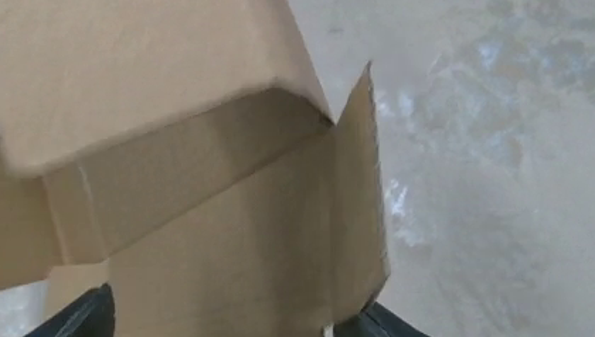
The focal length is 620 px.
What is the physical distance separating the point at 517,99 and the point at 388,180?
10.8 cm

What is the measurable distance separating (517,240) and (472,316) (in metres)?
0.057

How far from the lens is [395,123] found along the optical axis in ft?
1.395

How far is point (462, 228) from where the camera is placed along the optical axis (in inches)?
15.39

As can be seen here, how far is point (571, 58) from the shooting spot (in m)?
0.449

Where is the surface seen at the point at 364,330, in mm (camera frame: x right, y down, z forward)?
(12, 30, 116)

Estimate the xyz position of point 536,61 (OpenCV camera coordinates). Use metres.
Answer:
(0.165, -0.074, 0.448)

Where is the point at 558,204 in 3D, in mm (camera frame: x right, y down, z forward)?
(160, 23, 398)

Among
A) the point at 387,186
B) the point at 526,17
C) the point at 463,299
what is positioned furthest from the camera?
the point at 526,17

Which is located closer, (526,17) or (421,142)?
(421,142)

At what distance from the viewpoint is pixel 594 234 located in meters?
0.390

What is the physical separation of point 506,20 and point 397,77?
3.72 inches

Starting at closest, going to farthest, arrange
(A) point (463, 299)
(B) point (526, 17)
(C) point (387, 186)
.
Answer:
(A) point (463, 299)
(C) point (387, 186)
(B) point (526, 17)

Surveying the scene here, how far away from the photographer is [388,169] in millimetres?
409

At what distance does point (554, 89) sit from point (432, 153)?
0.323ft

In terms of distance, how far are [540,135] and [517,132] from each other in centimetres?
1.4

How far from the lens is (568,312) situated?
368 mm

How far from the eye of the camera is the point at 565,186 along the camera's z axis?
15.93 inches

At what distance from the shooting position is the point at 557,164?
1.348ft

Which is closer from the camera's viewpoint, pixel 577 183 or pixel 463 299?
pixel 463 299

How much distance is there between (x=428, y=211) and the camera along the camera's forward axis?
0.396m

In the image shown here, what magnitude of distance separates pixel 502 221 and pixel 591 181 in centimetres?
6.4
